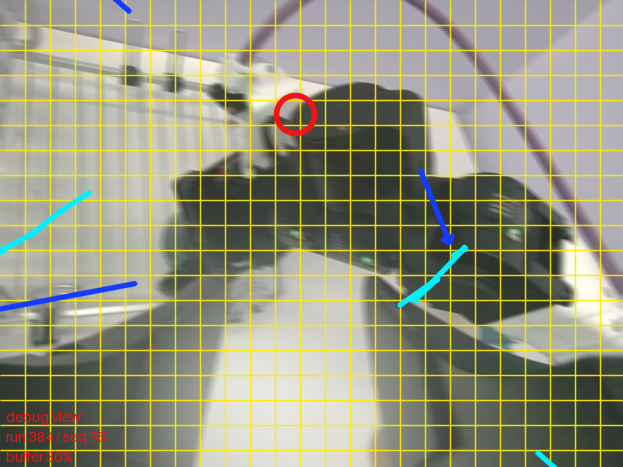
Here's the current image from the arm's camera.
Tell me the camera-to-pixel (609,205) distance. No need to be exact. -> Around 70 centimeters
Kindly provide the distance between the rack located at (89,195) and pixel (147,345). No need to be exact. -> Around 45 centimeters
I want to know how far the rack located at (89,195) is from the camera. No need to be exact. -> Around 46 centimeters
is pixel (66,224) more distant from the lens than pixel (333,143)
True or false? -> True
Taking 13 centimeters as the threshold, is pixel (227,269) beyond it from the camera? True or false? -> True
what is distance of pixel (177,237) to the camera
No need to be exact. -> Around 41 centimeters
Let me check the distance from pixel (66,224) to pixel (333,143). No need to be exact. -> Around 39 centimeters
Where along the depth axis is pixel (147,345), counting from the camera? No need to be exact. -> Around 8 centimeters
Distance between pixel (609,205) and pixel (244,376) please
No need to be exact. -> Around 72 centimeters
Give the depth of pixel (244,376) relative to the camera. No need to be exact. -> Around 47 centimeters
